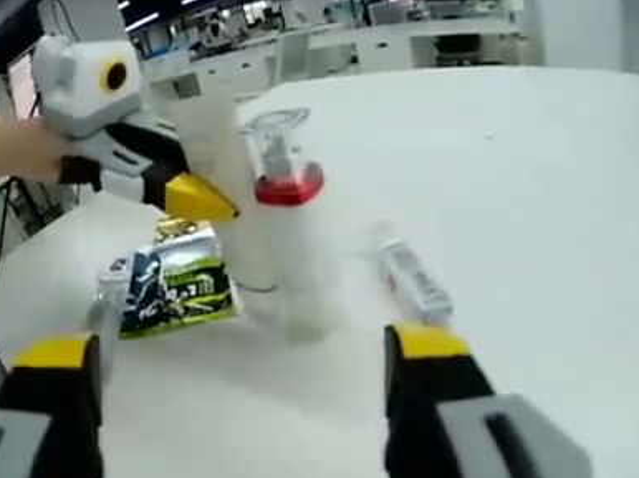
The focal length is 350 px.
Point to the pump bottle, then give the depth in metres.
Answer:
[287,229], 0.212 metres

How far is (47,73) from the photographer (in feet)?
0.55

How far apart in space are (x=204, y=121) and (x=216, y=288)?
0.18 meters

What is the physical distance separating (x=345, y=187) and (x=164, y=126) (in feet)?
0.85

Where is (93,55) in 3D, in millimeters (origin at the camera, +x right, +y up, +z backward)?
(-155, 126, -179)

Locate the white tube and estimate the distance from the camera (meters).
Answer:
(217, 176), 0.222 meters

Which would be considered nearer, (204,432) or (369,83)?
(204,432)

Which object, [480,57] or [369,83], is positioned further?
[480,57]

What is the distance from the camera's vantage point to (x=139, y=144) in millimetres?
237

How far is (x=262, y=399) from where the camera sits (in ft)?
0.74

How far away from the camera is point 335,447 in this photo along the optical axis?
189 mm

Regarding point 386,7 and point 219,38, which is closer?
point 386,7

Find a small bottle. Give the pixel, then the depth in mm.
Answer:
(108, 301), 290 mm

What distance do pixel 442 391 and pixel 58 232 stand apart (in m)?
0.65

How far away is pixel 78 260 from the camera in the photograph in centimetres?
40.8

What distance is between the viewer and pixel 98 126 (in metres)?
0.21

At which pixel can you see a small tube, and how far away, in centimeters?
(409,273), 26.4 centimeters

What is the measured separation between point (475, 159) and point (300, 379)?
373mm

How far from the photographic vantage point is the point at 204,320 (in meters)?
0.29

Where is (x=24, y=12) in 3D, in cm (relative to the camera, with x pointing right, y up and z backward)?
(-54.7, 42.1, -36.9)

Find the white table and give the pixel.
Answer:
(575, 214)

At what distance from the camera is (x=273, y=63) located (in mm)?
2337
